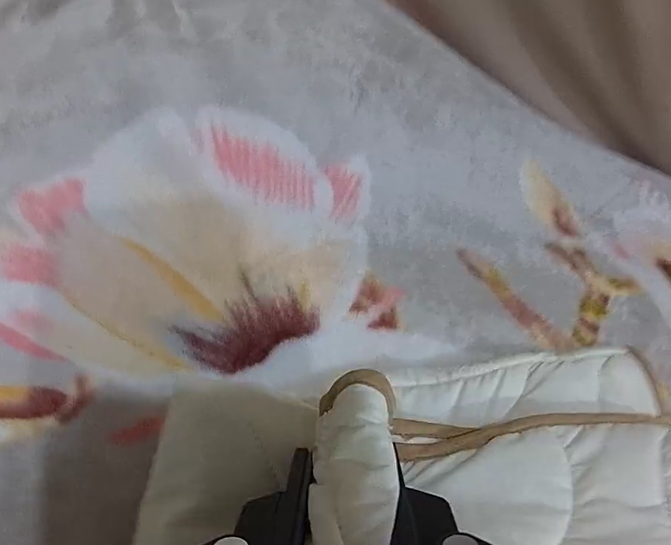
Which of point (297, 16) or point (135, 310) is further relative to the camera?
point (297, 16)

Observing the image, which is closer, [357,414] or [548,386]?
[357,414]

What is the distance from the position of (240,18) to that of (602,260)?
26.8cm

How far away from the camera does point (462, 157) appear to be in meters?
0.28

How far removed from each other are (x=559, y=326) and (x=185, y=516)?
0.19 metres

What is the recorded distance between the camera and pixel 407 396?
0.529ft

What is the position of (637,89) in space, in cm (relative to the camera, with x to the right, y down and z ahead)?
(23.6, -15.7, 29.3)

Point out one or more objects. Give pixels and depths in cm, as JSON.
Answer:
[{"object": "grey floral blanket", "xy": [269, 117], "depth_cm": 24.3}, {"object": "beige curtain", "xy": [569, 5], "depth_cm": 26.8}]

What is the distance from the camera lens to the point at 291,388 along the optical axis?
16.5 centimetres

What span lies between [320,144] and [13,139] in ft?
0.58

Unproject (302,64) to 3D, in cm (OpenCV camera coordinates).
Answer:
(-2.0, -12.9, 26.5)

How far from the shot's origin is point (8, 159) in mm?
200

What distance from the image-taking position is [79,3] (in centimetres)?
26.9

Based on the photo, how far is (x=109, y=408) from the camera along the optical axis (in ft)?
0.47

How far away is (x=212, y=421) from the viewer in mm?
143

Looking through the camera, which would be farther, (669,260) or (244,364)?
(669,260)

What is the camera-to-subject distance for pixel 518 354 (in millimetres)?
182

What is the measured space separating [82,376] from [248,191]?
0.369 ft
